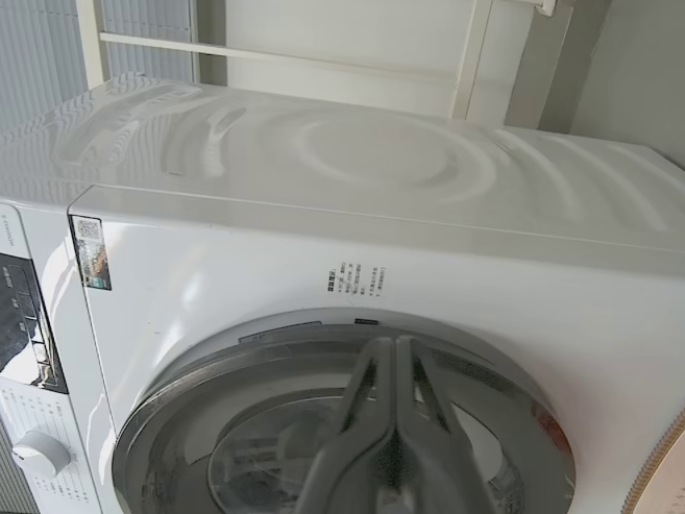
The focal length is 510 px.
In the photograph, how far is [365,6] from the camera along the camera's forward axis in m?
1.136

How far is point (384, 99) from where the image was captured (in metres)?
1.236

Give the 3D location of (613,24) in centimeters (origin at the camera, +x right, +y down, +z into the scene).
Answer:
(52.6, -45.3, 96.2)

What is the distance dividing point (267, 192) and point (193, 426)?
0.234 m

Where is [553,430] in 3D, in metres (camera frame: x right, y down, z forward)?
(0.191, 0.159, 0.450)

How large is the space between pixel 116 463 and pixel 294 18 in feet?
3.240

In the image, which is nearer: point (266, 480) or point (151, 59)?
point (266, 480)

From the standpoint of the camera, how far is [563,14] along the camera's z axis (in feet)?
3.345

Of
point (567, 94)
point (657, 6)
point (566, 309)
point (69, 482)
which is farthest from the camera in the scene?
point (567, 94)

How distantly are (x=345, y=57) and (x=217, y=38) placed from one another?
29.3 cm

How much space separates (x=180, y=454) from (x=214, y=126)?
1.219 ft

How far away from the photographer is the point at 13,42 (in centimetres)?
118.6

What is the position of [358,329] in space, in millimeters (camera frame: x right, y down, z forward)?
(12, 61, 425)

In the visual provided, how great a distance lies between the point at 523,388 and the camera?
1.404ft

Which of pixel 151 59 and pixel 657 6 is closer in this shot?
pixel 657 6

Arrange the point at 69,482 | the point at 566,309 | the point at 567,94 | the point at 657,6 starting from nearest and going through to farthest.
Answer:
the point at 566,309 → the point at 69,482 → the point at 657,6 → the point at 567,94

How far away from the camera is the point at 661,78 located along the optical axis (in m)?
0.790

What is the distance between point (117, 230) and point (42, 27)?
3.346 ft

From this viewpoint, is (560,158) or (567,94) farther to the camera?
(567,94)

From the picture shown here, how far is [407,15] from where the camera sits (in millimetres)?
1139

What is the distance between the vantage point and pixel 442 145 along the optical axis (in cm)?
65.4

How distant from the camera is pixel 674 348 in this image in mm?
447

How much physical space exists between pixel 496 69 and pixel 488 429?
3.197ft
